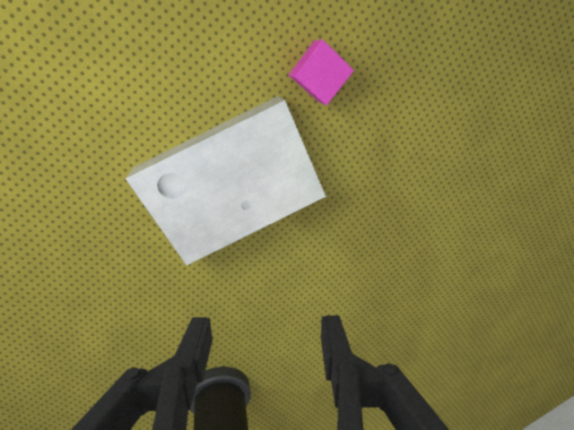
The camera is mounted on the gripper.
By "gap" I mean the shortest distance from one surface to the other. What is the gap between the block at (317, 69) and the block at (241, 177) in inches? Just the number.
0.9

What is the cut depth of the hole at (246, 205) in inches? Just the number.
0.2

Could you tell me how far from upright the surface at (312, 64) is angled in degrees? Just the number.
89

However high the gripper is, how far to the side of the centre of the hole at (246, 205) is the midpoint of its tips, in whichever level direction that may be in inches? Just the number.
1.3

